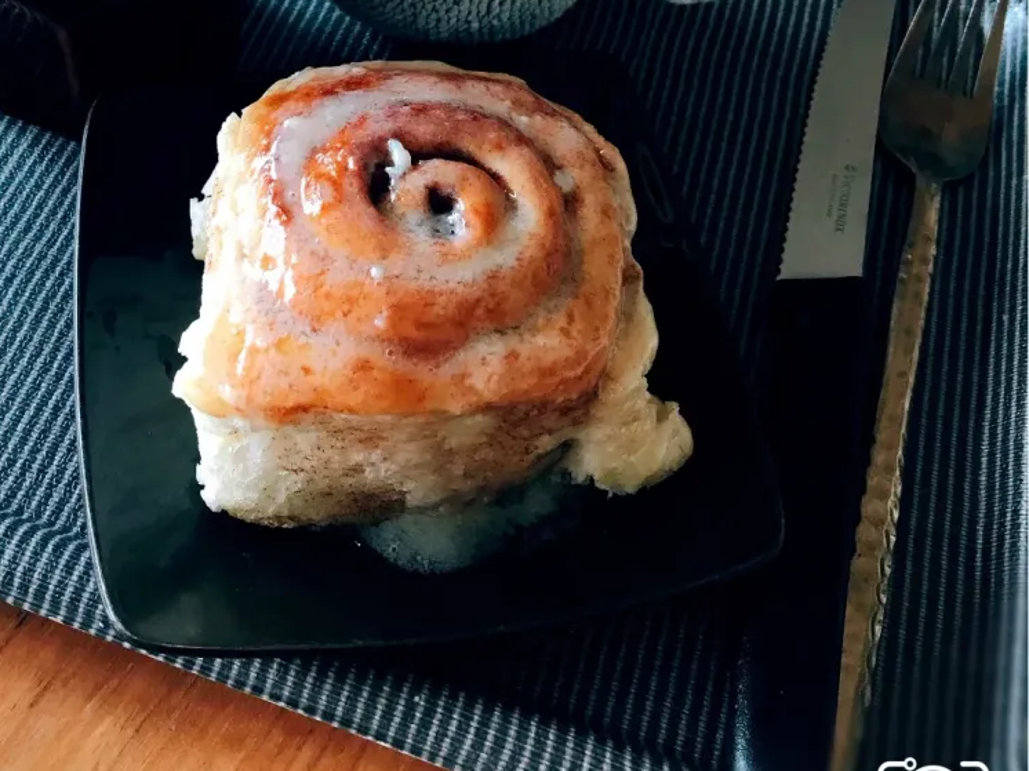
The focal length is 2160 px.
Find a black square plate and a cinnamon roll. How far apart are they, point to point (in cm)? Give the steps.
Black square plate: pixel (327, 568), depth ~ 41.5 cm
Cinnamon roll: pixel (418, 302), depth ~ 40.9 cm
Gap in the image plane ~ 5.5 cm
Depth gap = 41.5 - 40.9 = 0.6 cm
Total distance = sqrt(gap in the image plane**2 + depth gap**2) = sqrt(5.5**2 + 0.6**2) = 5.5 cm
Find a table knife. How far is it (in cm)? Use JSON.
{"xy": [814, 425], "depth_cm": 44.6}
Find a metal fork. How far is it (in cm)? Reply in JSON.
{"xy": [937, 155], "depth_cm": 50.1}
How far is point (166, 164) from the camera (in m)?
0.47
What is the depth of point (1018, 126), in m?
0.52
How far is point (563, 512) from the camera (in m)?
0.43
